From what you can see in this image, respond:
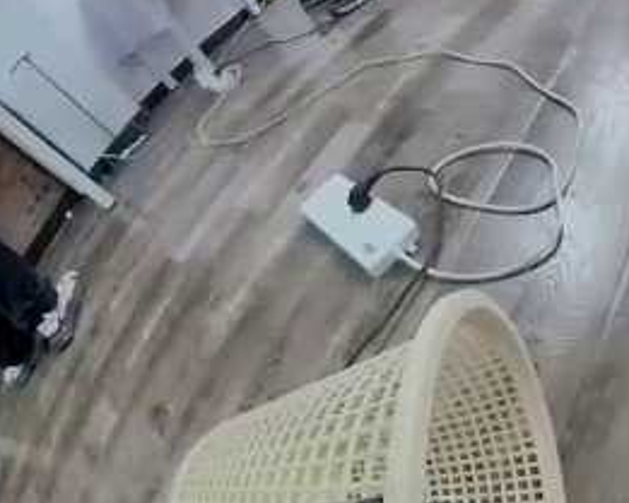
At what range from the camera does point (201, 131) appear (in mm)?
1312

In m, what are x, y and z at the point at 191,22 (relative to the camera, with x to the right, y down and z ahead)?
(-0.767, -1.360, 2.096)

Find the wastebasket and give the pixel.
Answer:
[406,424]

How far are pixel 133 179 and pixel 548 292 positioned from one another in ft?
5.06

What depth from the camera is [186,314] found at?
70.8 centimetres

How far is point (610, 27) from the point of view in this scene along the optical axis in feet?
1.75

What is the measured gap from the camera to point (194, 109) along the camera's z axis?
5.117 ft

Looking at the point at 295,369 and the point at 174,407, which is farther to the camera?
the point at 174,407

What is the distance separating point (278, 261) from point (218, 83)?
1153mm

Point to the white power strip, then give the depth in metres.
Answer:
[362, 220], 0.528 metres

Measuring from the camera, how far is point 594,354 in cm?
27.0

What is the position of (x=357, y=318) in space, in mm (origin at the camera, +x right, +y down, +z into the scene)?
(55, 87, 466)

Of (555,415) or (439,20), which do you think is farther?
(439,20)

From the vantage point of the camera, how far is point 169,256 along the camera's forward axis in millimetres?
889

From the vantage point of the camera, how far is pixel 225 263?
2.375ft

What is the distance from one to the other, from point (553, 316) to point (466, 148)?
319 mm

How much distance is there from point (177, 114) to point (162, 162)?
0.44 meters

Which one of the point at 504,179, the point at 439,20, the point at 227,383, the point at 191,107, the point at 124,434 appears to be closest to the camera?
the point at 504,179

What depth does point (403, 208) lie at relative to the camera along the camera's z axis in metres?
0.53
